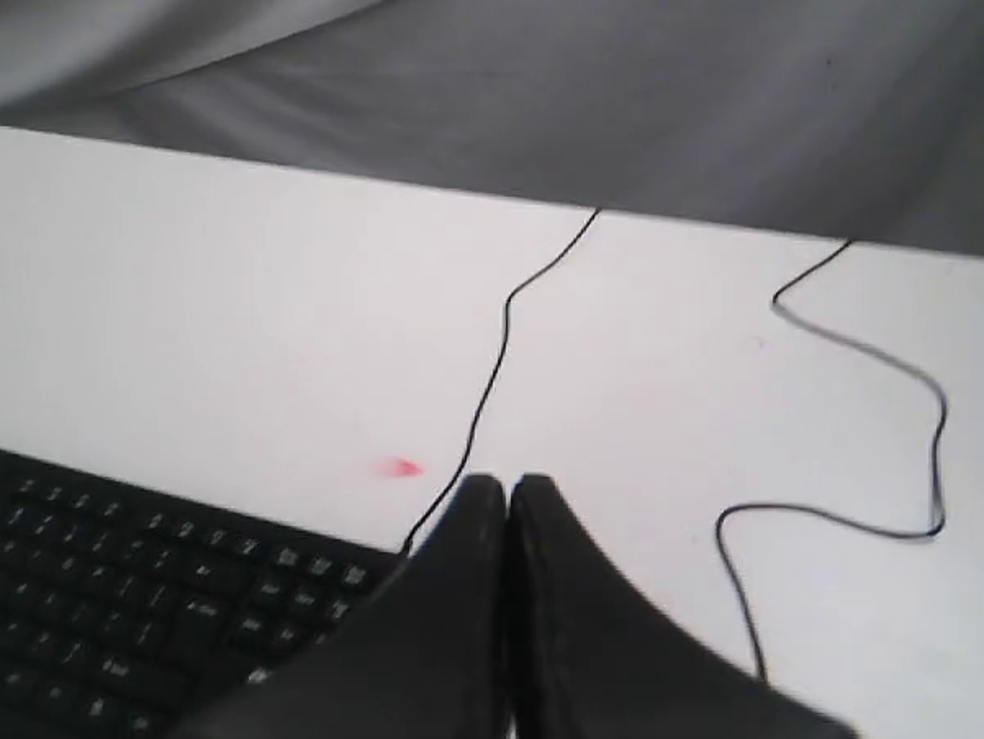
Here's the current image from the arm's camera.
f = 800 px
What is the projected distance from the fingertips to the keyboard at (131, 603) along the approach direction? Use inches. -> 9.5 inches.
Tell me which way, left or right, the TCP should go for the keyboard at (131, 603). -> Left.
